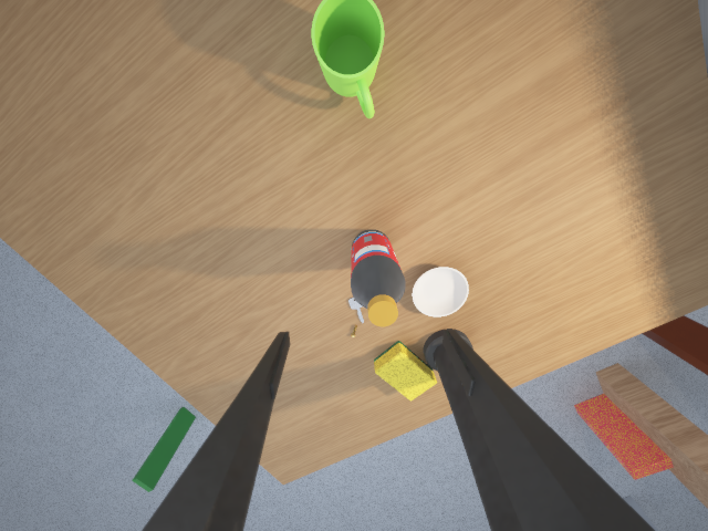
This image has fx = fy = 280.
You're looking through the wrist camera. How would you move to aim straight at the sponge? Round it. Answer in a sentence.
The sideways and vertical offset from the gripper's axis to the sponge is 4 in right and 12 in down.
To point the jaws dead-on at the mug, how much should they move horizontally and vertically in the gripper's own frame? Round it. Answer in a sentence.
Pointing the fingers straight at the mug calls for a shift of 0 in left and 8 in up.
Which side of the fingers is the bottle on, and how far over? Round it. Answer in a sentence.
Measured sideways from the fingers, the position of the bottle is 1 in right.
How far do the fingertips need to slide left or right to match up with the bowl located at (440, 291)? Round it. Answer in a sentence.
I need to move sideways to line up with the bowl, and the move is 6 in right.
